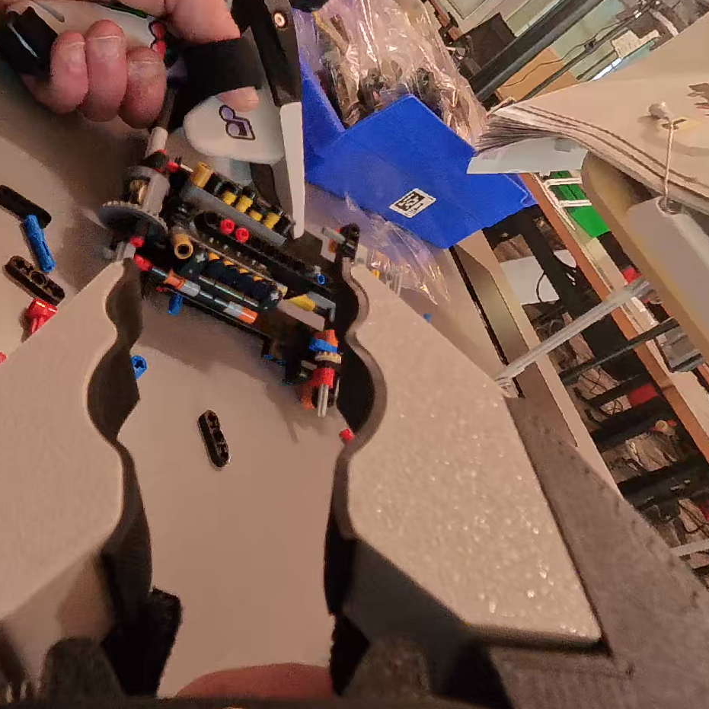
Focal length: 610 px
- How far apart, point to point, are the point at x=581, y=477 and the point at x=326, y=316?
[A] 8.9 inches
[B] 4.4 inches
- A
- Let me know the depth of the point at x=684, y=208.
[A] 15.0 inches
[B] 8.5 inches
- A
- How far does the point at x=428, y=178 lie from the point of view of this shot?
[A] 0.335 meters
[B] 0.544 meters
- B
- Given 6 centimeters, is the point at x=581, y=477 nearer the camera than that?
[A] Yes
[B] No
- B
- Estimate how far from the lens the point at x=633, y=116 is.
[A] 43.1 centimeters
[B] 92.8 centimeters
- A
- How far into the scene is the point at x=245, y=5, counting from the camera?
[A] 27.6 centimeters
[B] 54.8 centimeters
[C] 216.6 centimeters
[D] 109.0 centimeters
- A
